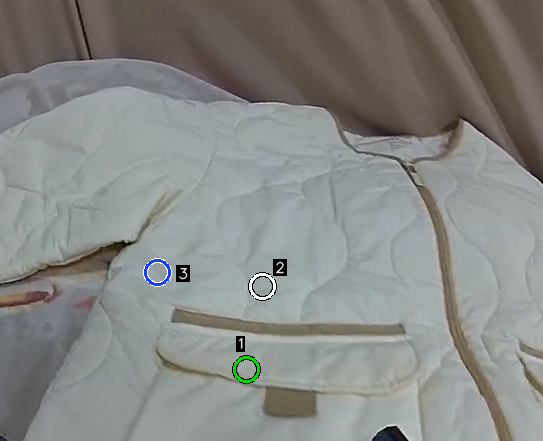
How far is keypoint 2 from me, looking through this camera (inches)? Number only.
11
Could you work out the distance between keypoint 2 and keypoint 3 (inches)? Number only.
3
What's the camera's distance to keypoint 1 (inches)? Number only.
9
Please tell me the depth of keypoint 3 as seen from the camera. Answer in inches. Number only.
11
